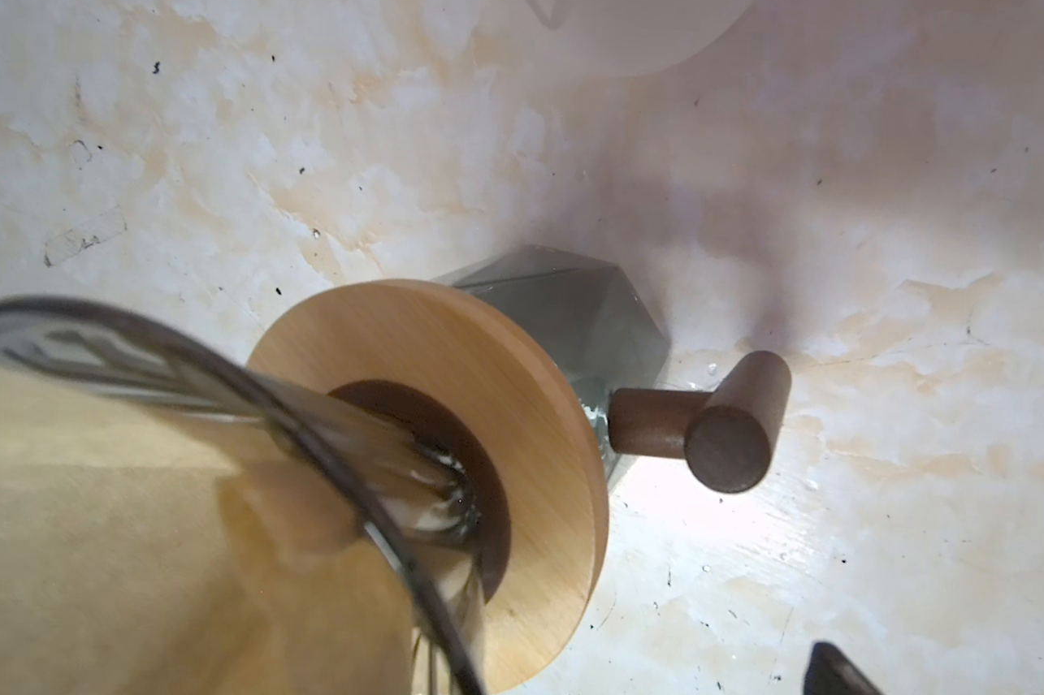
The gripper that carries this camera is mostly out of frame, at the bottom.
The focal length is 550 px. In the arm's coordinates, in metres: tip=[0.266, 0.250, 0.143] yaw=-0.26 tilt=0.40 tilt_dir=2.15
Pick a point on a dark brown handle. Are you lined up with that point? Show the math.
Dark brown handle: at (716, 429)
Spot straight below the gripper: (693, 431)
Offset right in the image: about 0.017 m
Offset up in the image: about 0.031 m
Image right, in the arm's axes = (cos(yaw), sin(yaw)) = (cos(-0.26), sin(-0.26)) = (0.966, -0.257)
Image up, in the arm's axes = (-sin(yaw), cos(yaw)) = (0.257, 0.966)
Move = offset right * image right + offset up * image up = 0.017 * (0.966, -0.257) + 0.031 * (0.257, 0.966) = (0.024, 0.026) m
New position = tip + move = (0.266, 0.250) + (0.024, 0.026) = (0.290, 0.276) m
Length of the move = sqrt(0.024^2 + 0.026^2) = 0.035 m
Lined up (within 0.02 m)? 0.035 >= 0.02, so no
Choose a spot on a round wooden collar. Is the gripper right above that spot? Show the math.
Round wooden collar: at (402, 331)
Spot straight below the gripper: (693, 431)
Offset right in the image: about -0.051 m
Offset up in the image: about 0.052 m
Image right, in the arm's axes = (cos(yaw), sin(yaw)) = (cos(-0.26), sin(-0.26)) = (0.966, -0.257)
Image up, in the arm's axes = (-sin(yaw), cos(yaw)) = (0.257, 0.966)
Move = offset right * image right + offset up * image up = -0.051 * (0.966, -0.257) + 0.052 * (0.257, 0.966) = (-0.036, 0.063) m
New position = tip + move = (0.266, 0.250) + (-0.036, 0.063) = (0.230, 0.313) m
Length of the move = sqrt((-0.036)^2 + 0.063^2) = 0.073 m
Lined up (within 0.02 m)? 0.073 >= 0.02, so no
